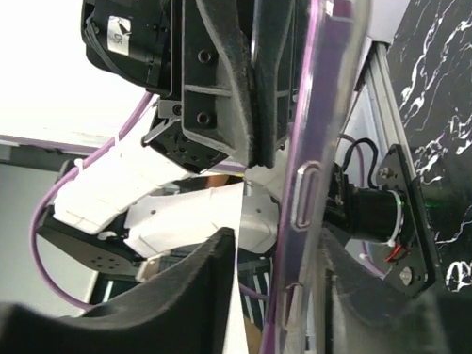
The cased phone at (321, 98) lies at roughly 9.1 centimetres from the camera.
To bring the tool in line with the cased phone at (321, 98), nudge it right.
